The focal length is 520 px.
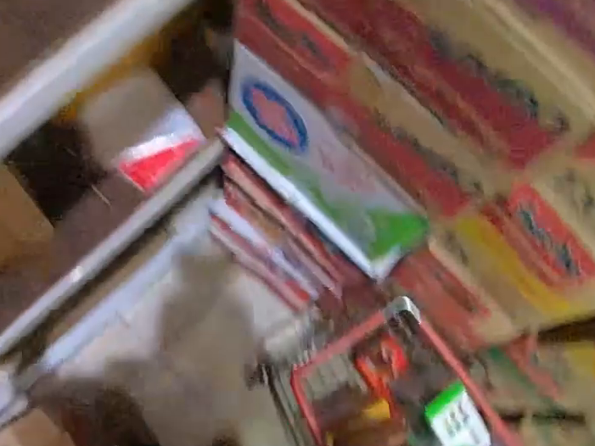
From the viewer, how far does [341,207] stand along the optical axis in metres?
0.698

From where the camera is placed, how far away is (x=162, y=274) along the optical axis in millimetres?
1285

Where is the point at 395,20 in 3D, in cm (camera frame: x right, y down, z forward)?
(8.1, -14.8, 37.1)

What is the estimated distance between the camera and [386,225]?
25.63 inches

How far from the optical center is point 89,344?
1.235 meters

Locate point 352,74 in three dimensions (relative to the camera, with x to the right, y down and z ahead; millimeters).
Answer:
(53, -131, 459)

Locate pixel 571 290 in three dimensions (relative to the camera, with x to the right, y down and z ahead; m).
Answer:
(0.317, 0.082, 0.529)

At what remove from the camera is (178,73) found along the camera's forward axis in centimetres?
81.3

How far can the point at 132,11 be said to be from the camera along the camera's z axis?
14.66 inches

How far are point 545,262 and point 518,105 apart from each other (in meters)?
0.253

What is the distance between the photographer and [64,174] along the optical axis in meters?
0.758

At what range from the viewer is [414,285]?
30.76 inches

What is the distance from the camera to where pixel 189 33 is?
31.60 inches
